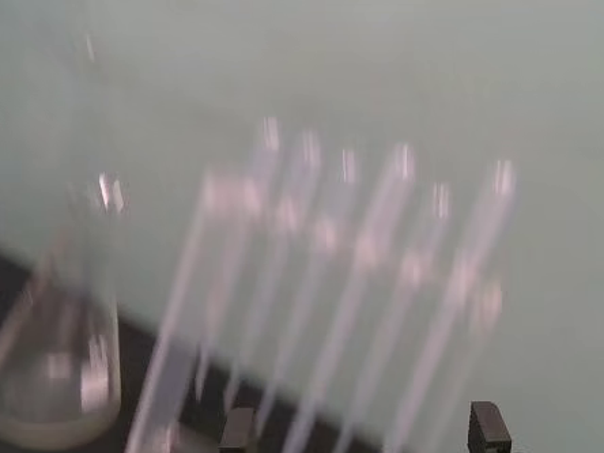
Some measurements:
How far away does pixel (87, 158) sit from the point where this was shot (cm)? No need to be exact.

84

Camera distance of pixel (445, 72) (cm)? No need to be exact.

64

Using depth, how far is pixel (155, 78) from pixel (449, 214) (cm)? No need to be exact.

46

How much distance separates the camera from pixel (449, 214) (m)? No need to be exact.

0.66

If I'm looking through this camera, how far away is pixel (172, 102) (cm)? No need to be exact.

78

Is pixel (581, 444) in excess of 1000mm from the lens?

No.

